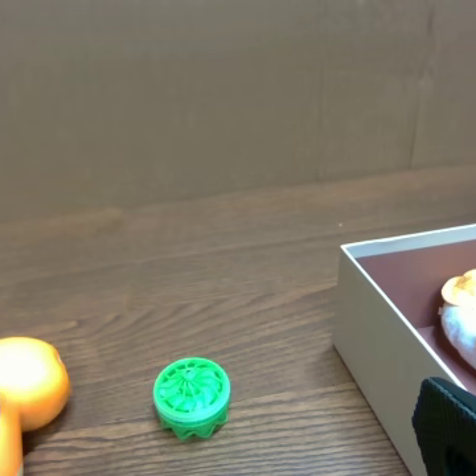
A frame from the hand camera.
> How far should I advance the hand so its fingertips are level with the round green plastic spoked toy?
0.145 meters
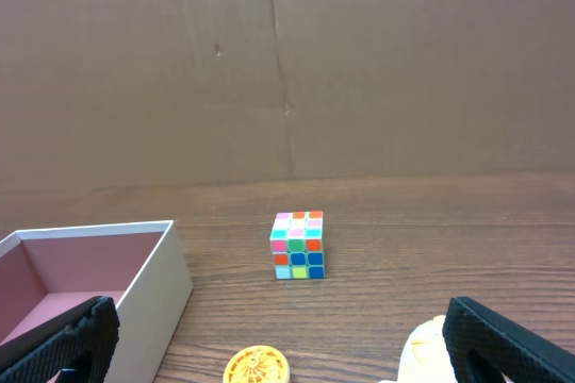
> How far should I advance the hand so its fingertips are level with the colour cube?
0.241 meters
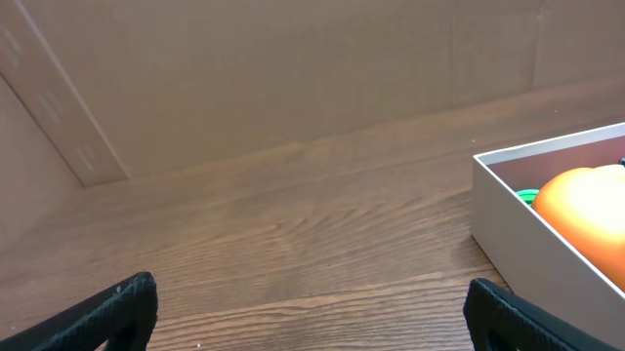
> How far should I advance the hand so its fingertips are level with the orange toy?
0.111 meters
